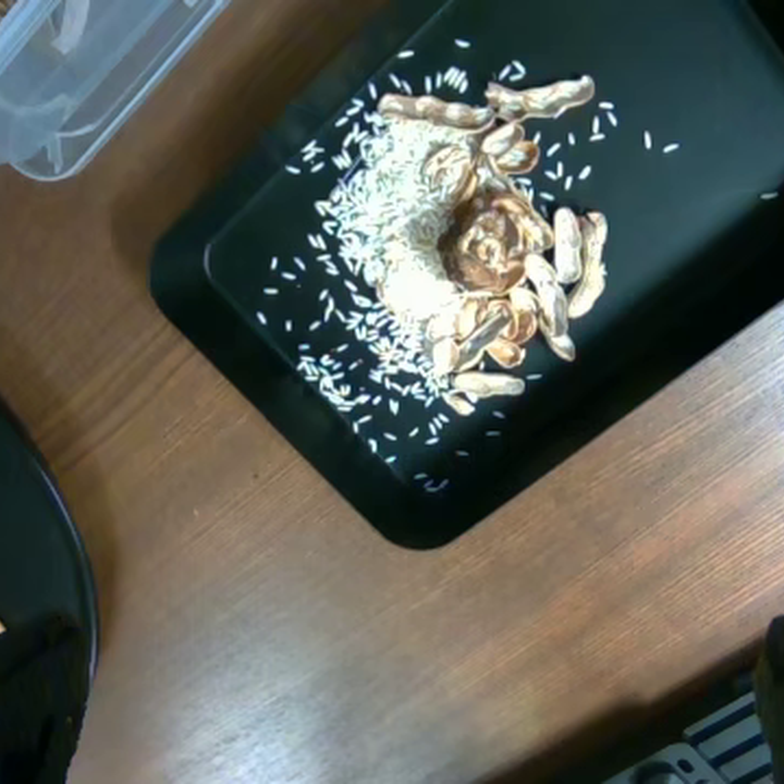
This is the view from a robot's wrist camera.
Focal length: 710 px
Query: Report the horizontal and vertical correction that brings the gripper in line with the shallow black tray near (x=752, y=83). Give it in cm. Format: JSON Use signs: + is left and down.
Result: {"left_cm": -13.5, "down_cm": -6.6}
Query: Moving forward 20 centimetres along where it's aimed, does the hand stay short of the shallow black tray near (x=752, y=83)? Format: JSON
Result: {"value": true}
